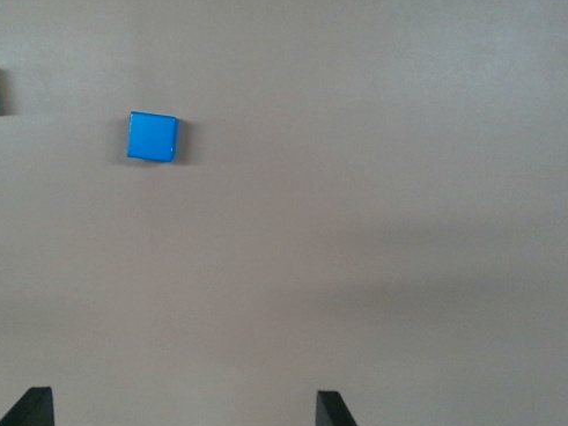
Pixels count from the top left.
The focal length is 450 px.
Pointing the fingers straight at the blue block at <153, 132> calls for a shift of 59 mm to the left and 137 mm up.
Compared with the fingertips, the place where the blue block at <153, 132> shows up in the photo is higher.
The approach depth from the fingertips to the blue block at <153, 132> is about 350 mm.
